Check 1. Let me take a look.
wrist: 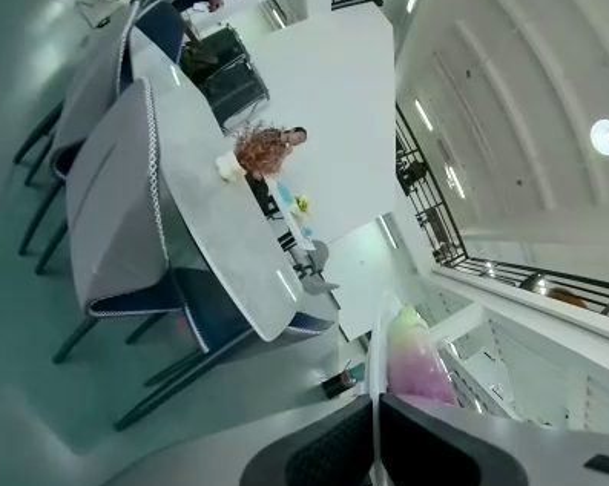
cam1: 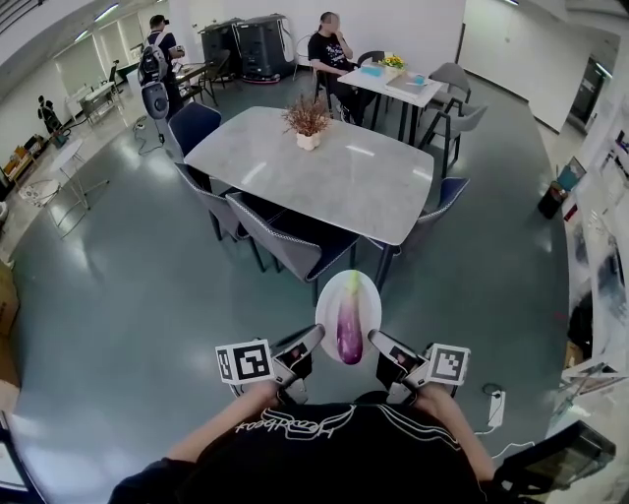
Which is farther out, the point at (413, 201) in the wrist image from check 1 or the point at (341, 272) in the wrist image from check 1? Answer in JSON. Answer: {"answer": "point at (341, 272) in the wrist image from check 1"}
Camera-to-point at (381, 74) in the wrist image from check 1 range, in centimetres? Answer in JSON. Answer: {"answer_cm": 363}
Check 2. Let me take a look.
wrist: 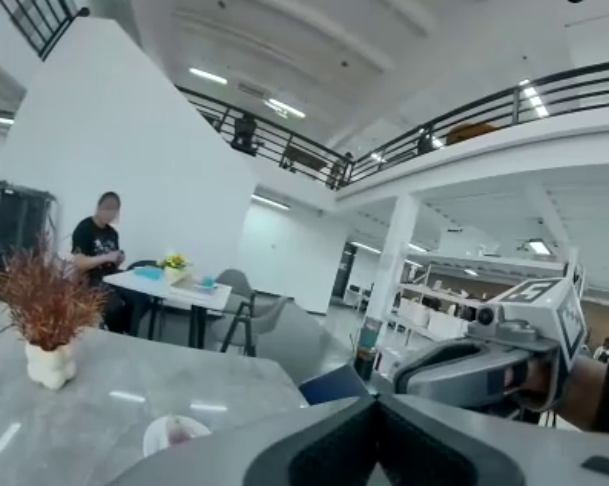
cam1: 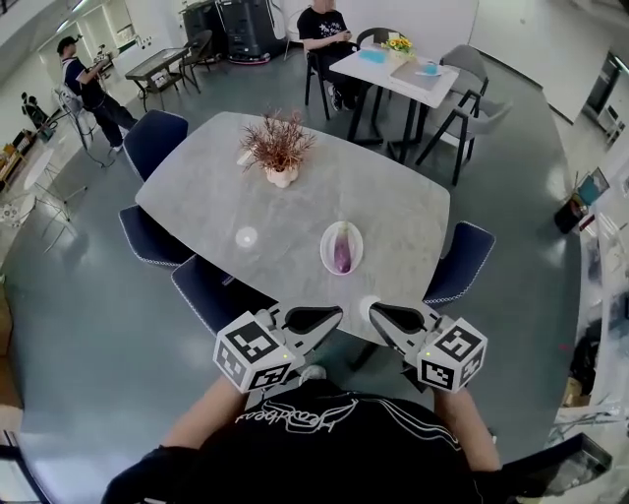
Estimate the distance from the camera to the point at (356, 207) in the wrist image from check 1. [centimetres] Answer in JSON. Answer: {"answer_cm": 374}
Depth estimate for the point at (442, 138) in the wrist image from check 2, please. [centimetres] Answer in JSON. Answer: {"answer_cm": 340}
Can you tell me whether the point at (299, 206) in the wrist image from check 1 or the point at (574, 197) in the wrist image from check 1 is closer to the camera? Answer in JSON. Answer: {"answer": "point at (299, 206) in the wrist image from check 1"}
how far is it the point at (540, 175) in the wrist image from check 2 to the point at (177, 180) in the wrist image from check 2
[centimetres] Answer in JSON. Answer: {"answer_cm": 400}
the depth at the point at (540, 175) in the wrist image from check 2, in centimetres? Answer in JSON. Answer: {"answer_cm": 134}
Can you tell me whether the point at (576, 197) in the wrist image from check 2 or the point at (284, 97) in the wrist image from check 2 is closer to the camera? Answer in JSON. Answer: {"answer": "point at (576, 197) in the wrist image from check 2"}
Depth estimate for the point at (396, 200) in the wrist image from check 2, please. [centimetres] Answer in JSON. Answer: {"answer_cm": 343}
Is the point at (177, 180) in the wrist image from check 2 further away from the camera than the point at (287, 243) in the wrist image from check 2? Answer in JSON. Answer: {"answer": false}
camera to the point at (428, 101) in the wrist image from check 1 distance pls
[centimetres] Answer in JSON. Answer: {"answer_cm": 672}
